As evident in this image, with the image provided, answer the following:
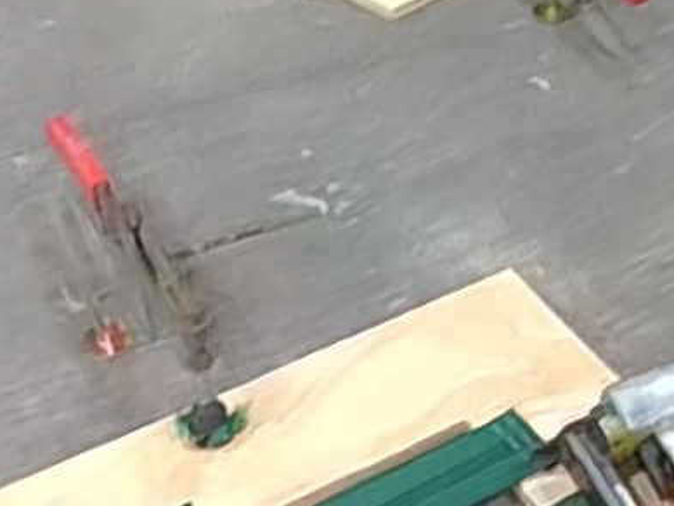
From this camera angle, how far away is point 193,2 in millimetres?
1183

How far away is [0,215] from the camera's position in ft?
3.063

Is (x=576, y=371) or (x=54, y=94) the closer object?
(x=576, y=371)

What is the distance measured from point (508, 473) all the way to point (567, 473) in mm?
37

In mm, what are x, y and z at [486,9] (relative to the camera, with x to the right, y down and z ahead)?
(144, -235, 1160)

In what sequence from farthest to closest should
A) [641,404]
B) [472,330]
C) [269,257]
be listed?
[269,257]
[472,330]
[641,404]

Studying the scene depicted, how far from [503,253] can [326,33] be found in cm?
35.4

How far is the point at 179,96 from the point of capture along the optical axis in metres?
1.056

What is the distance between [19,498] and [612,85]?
605mm

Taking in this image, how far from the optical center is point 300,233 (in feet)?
2.952

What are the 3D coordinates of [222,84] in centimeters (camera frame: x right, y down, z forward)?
(-10.0, -14.9, 106.9)

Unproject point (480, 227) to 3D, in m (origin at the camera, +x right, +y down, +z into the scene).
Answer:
(0.107, -0.019, 0.898)

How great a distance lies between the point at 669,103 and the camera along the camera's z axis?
1.010 meters

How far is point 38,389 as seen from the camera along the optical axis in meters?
0.793

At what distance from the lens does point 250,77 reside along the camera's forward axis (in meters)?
1.076

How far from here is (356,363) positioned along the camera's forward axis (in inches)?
30.35

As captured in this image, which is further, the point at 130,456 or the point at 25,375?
the point at 25,375

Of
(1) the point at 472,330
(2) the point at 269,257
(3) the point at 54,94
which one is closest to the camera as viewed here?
(1) the point at 472,330

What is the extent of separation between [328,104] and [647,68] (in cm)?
28.5

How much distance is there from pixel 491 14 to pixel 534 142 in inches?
8.42

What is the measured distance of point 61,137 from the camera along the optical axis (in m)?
0.876

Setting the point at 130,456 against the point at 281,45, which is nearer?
the point at 130,456

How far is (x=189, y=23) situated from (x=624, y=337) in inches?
21.98
